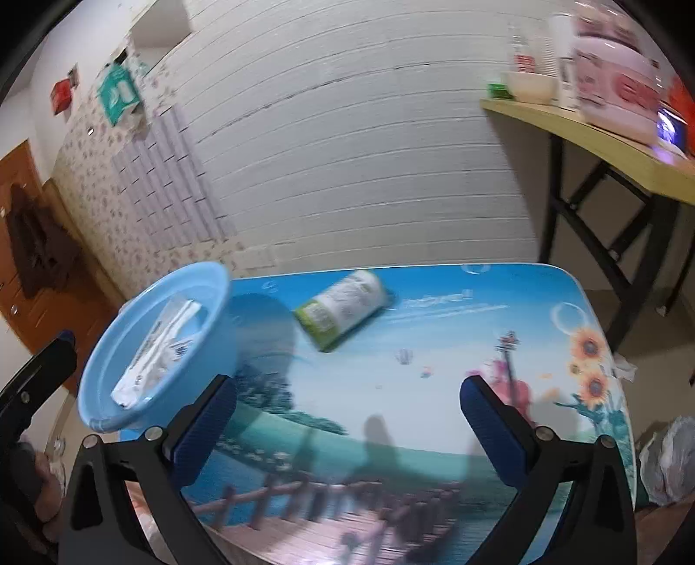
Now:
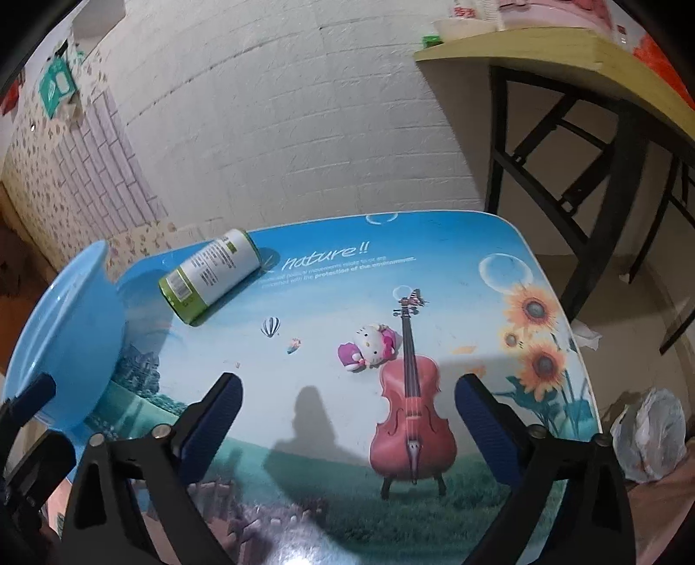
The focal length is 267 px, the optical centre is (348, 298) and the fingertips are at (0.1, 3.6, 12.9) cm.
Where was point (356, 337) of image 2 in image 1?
[481, 366]
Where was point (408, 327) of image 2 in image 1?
[509, 360]
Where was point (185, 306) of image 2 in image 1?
[325, 335]
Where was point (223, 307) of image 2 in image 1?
[353, 337]
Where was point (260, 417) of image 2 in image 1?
[407, 428]
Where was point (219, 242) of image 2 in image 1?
[352, 281]
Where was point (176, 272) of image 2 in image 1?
[316, 305]
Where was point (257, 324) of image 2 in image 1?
[391, 354]
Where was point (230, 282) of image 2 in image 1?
[360, 317]
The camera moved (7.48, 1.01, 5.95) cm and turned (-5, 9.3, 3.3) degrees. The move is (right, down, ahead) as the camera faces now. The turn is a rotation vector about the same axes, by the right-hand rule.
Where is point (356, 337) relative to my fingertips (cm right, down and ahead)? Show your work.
In image 1: (481, 366)
Lens distortion: too large to triangulate
Depth ≈ 15.7 cm
Right of the camera = (x - centre x) * depth / focal length = (356 - 348) * 15.7 / 267 = 0.5 cm
Down from the camera = (y - centre y) * depth / focal length = (337 - 298) * 15.7 / 267 = 2.3 cm
From the fingertips = (right, down, depth) - fingertips = (0.5, 2.3, 15.7) - (0.1, 3.6, 12.9) = (0.4, -1.3, 2.8) cm
Between the fingers? no
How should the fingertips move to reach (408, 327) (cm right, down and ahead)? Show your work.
In image 1: (509, 360)
Lens distortion: too large to triangulate
Depth ≈ 17.7 cm
Right of the camera = (x - centre x) * depth / focal length = (408 - 348) * 17.7 / 267 = 4.0 cm
Down from the camera = (y - centre y) * depth / focal length = (327 - 298) * 17.7 / 267 = 1.9 cm
From the fingertips = (right, down, depth) - fingertips = (4.0, 1.9, 17.7) - (0.1, 3.6, 12.9) = (3.9, -1.7, 4.8) cm
Between the fingers? no
